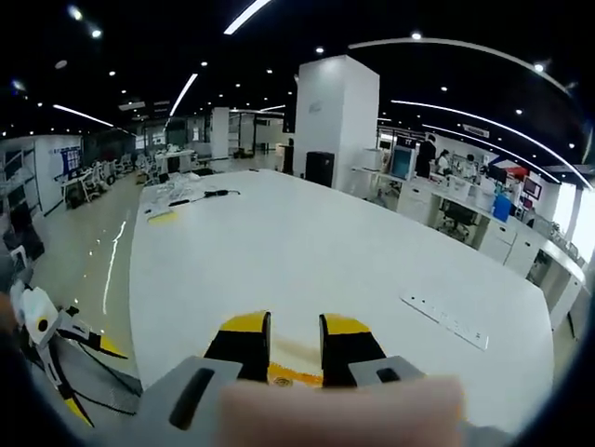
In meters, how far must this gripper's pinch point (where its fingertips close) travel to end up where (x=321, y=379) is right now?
0.218

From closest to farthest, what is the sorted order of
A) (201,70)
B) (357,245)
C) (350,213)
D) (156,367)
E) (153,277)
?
(156,367)
(153,277)
(357,245)
(350,213)
(201,70)

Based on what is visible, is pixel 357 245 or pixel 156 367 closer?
pixel 156 367

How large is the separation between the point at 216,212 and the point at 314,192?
2.063 feet

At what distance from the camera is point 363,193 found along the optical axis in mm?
3375

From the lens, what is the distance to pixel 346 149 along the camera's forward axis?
2752 mm

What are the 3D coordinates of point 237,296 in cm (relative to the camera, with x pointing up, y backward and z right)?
(-15.7, -41.0, -13.0)

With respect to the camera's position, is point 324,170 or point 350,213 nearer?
point 350,213

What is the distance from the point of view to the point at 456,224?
8.266 feet

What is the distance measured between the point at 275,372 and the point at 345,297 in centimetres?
24.1

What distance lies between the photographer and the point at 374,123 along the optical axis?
9.686ft

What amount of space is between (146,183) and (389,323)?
5.645m

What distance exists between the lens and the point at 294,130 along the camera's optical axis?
10.933 feet

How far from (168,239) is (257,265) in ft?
1.167

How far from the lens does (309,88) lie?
2.719m

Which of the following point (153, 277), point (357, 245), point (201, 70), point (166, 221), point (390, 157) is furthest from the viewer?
point (201, 70)

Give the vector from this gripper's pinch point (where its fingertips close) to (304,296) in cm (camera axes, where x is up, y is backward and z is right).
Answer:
(-10.3, -29.9, 0.9)

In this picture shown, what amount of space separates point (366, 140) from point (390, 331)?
10.835 ft

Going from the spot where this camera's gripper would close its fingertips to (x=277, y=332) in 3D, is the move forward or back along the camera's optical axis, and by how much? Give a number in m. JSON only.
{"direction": "forward", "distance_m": 0.204}

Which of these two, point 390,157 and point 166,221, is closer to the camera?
point 166,221

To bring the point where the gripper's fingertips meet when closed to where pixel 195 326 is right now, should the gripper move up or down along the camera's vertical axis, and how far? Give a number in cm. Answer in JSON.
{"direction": "down", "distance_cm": 14.1}

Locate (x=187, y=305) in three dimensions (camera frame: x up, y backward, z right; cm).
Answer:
(-17.3, -35.8, -23.6)

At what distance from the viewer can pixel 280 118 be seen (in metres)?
5.166

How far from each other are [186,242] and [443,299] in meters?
0.806

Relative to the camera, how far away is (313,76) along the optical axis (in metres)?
2.561

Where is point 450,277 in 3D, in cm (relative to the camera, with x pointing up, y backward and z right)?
(-16.5, -48.1, 50.8)

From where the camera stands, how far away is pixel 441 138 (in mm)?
4718
